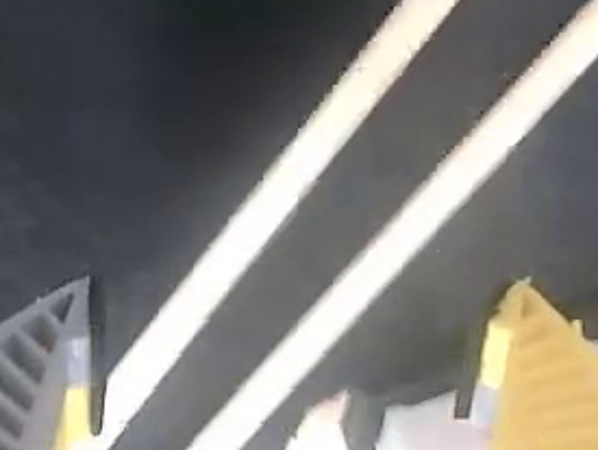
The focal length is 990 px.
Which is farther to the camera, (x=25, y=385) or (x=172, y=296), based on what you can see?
(x=172, y=296)

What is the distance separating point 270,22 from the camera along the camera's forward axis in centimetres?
13.3

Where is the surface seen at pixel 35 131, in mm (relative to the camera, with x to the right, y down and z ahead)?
(-37, -13, 137)

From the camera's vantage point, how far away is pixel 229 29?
5.24 inches

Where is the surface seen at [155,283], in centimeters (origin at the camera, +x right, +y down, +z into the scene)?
(-2.2, 0.9, 15.3)

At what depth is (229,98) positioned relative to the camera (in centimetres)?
13.8

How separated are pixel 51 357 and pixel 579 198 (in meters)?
0.087

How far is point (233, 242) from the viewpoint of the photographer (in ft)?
0.496

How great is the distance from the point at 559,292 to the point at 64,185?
8.2cm

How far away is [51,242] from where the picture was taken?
0.482 ft

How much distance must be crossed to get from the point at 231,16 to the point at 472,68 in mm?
36

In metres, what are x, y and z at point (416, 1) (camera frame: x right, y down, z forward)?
(0.016, -0.030, 0.135)

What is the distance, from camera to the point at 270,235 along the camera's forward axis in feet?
0.499

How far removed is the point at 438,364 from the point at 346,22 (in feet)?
0.208

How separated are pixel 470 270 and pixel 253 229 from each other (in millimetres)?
36

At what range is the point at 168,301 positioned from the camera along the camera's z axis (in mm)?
155

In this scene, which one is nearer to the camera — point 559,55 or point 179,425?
point 559,55

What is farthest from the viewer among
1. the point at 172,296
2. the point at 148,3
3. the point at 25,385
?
the point at 172,296

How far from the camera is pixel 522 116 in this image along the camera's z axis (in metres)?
0.148

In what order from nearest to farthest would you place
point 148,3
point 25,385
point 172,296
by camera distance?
point 25,385, point 148,3, point 172,296

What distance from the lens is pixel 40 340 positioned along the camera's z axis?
116 millimetres

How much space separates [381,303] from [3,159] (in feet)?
0.210
